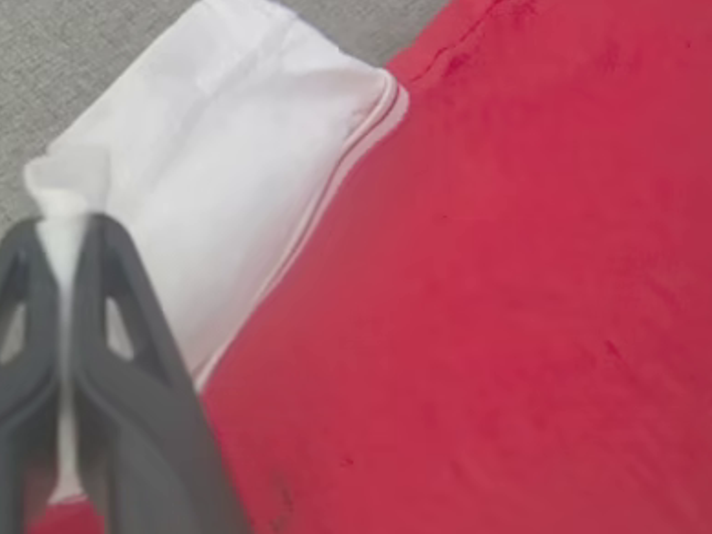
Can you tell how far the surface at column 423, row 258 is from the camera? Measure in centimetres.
28.5
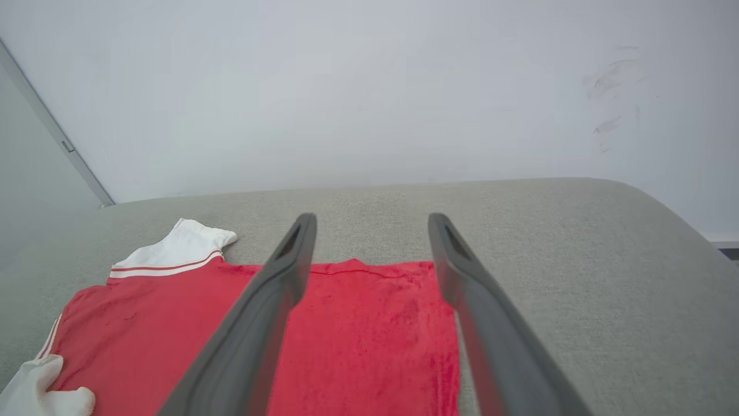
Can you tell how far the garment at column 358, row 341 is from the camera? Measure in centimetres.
25.0
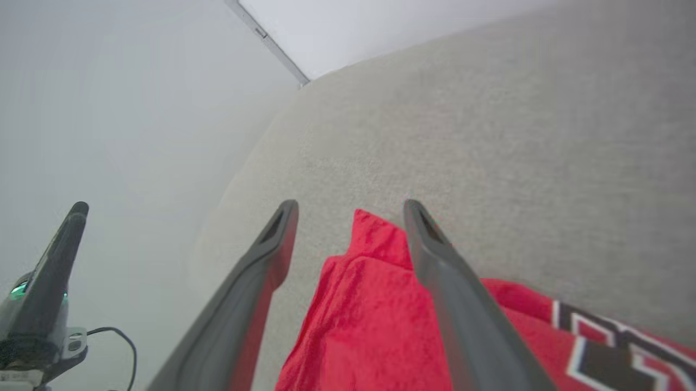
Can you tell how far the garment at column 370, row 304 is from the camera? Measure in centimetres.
20.2
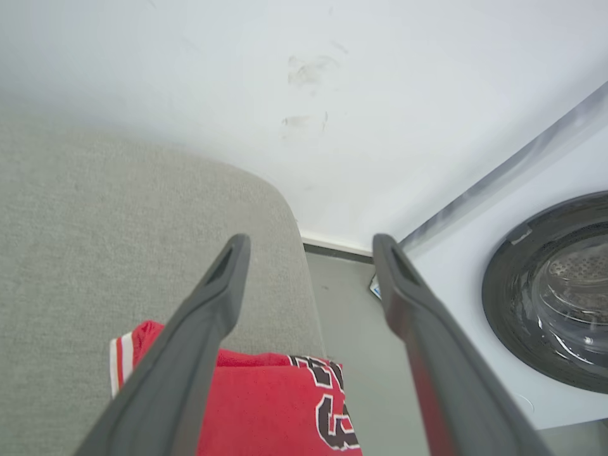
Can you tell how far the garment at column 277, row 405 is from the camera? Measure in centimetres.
23.3
